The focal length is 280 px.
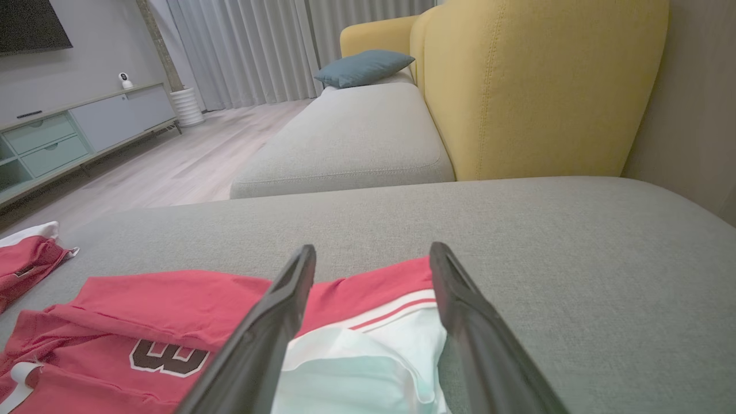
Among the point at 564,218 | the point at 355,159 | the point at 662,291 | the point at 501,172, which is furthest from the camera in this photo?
the point at 355,159

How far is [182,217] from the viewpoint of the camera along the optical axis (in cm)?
48.8

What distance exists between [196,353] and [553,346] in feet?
0.961

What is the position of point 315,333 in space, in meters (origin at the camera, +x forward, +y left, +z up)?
(0.198, 0.037, -0.073)

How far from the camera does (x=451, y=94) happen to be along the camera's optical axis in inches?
27.12

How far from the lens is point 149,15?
2.665m

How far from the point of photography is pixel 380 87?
4.556ft

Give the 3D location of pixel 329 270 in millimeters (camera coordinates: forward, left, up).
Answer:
(309, 42, -44)

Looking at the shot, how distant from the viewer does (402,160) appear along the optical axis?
65.9 cm

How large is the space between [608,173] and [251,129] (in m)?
2.701

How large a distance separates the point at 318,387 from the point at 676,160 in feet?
2.102

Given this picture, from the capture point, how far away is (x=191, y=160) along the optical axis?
2.061m

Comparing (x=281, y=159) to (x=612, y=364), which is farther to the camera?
(x=281, y=159)

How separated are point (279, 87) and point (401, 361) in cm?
409.1

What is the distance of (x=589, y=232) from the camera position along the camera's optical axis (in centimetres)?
31.8

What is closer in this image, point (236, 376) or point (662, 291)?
point (236, 376)

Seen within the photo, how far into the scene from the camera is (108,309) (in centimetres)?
27.0

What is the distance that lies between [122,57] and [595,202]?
3796 millimetres

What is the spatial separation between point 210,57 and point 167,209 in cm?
393.3

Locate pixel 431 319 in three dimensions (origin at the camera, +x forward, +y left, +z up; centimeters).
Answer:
(21.4, -4.8, -6.8)

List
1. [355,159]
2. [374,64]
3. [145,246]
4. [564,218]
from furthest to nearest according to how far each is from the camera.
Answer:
[374,64]
[355,159]
[145,246]
[564,218]

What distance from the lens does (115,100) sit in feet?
7.148

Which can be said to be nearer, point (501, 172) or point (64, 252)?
point (64, 252)
